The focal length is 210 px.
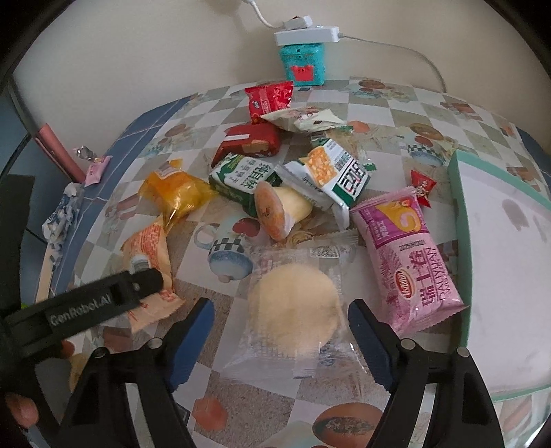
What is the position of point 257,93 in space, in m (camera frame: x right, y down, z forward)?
(-0.028, -0.198, 0.229)

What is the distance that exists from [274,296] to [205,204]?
146 millimetres

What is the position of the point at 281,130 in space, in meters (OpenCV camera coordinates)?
(0.002, -0.136, 0.232)

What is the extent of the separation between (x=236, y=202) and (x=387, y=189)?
0.493ft

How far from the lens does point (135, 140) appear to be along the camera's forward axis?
391 mm

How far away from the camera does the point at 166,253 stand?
0.18 m

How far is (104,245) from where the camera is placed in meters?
0.23

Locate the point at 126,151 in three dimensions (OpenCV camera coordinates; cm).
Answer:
(-36.4, -21.7, 37.2)

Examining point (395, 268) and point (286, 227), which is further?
point (286, 227)

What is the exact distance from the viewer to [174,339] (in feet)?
0.23

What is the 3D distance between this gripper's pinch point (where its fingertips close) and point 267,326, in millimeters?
24

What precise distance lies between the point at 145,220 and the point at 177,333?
0.21m

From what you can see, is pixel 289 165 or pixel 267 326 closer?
pixel 267 326

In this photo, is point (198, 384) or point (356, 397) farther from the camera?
point (198, 384)

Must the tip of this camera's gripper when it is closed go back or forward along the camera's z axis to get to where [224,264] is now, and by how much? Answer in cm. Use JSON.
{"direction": "forward", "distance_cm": 4.8}

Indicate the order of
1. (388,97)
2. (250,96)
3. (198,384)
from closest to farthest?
(198,384), (250,96), (388,97)

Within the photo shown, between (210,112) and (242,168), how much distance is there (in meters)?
0.25

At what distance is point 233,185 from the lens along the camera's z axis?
185mm

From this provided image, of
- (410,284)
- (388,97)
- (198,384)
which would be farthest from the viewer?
(388,97)

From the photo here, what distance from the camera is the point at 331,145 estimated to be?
15.8 cm

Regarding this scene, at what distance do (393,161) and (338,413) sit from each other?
0.783 feet

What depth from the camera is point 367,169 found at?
185 mm

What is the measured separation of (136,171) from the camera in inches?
11.84

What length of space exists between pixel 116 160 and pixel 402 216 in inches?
22.34

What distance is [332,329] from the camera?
0.10m

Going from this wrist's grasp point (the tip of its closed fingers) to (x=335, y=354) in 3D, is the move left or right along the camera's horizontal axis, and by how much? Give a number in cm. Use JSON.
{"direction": "right", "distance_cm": 2.8}

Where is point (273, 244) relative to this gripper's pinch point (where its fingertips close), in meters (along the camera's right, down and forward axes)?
(-0.006, -0.035, 0.047)
